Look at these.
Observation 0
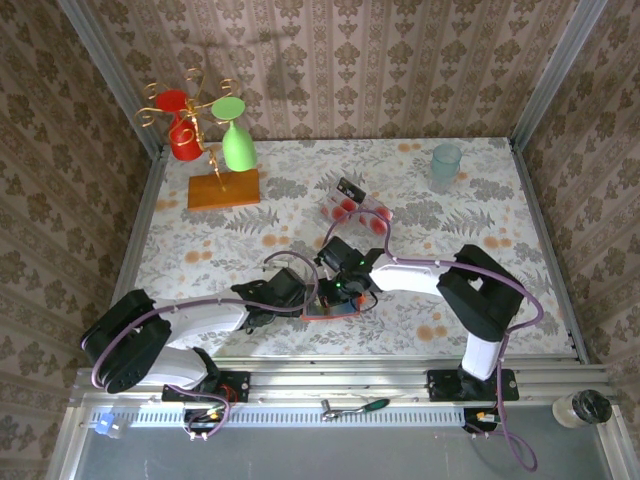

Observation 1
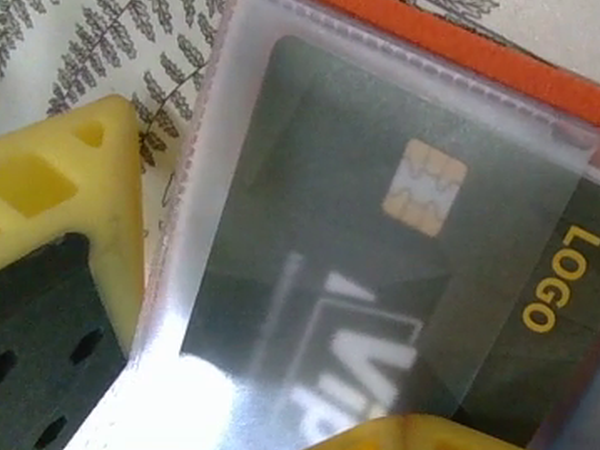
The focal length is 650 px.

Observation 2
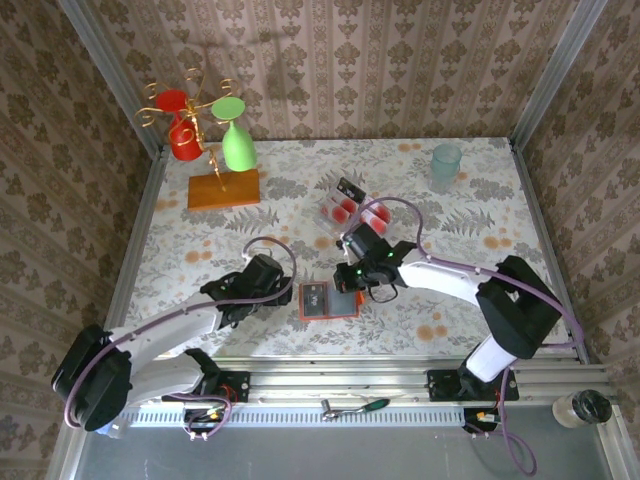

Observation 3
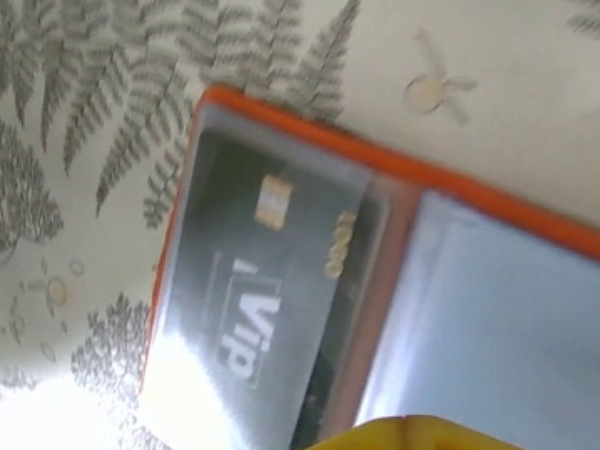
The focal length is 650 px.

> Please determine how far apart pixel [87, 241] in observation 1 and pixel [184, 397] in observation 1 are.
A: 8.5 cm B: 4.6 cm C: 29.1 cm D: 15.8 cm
B
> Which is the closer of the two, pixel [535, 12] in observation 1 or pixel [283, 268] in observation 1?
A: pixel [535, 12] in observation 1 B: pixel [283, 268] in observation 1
A
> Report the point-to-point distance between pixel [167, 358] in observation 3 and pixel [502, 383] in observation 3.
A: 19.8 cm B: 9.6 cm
B
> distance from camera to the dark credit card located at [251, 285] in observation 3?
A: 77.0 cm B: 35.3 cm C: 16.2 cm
C
